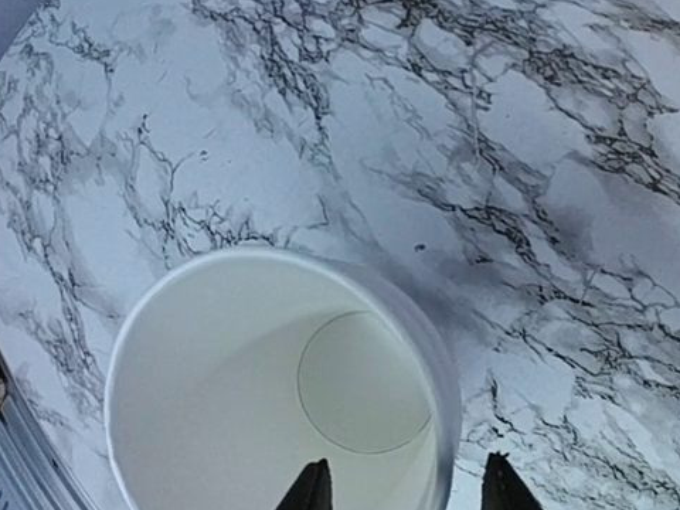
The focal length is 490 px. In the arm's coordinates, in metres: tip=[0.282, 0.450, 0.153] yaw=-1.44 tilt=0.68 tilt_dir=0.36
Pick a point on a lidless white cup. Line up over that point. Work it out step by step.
Lidless white cup: pixel (265, 361)
Where the gripper would land: (456, 400)
Offset right in the image ≈ -0.059 m
Offset up in the image ≈ 0.023 m
Image right, in the arm's axes = (cos(yaw), sin(yaw)) = (cos(-1.44), sin(-1.44)) = (0.130, -0.991)
Image up, in the arm's axes = (-sin(yaw), cos(yaw)) = (0.991, 0.130)
Move = offset right × image right + offset up × image up = -0.059 × (0.130, -0.991) + 0.023 × (0.991, 0.130) = (0.015, 0.061) m
New position = tip + move = (0.282, 0.450) + (0.015, 0.061) = (0.297, 0.511) m
Distance to move = √(0.015² + 0.061²) = 0.063 m
Already lined up (within 0.02 m)? 0.063 ≥ 0.02, so no
